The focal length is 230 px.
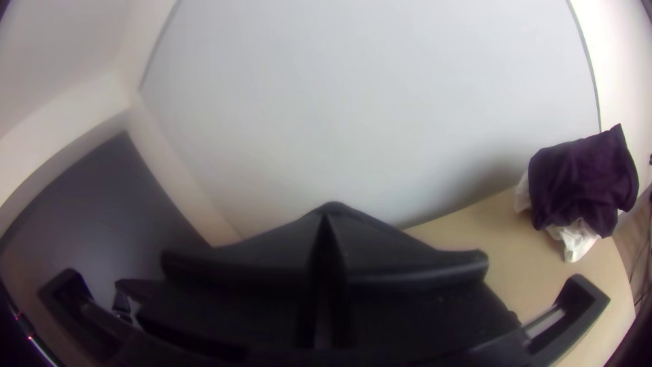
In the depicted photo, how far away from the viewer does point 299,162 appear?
876 mm

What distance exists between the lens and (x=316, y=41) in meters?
0.63

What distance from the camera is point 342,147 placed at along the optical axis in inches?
30.75

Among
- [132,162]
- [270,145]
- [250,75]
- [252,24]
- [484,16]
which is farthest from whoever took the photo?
[132,162]

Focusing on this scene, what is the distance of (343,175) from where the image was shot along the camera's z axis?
0.84m

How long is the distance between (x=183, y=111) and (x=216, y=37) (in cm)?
44.6

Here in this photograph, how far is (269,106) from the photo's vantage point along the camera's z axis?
0.80 metres

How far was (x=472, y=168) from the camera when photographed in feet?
2.14

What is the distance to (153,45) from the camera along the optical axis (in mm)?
845

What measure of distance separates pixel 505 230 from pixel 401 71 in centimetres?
50.5

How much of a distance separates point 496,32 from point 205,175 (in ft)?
4.60

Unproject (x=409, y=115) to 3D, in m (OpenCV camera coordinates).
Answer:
(0.243, -0.120, 0.652)

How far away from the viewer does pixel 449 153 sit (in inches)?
25.98

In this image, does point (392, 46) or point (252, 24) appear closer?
point (392, 46)

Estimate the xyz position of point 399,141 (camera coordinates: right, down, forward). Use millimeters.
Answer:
(227, -46, 702)

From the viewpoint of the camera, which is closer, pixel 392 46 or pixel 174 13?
pixel 392 46

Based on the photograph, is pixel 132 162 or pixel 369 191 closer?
pixel 369 191

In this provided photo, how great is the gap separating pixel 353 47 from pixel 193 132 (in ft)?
2.84

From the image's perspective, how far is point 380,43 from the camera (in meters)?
0.58

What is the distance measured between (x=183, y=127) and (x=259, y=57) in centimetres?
63.6

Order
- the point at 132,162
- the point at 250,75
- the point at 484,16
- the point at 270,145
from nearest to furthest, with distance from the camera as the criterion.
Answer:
the point at 484,16 < the point at 250,75 < the point at 270,145 < the point at 132,162

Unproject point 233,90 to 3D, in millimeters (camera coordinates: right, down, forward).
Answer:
(-355, -249, 821)

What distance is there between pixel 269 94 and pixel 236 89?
6.08 inches
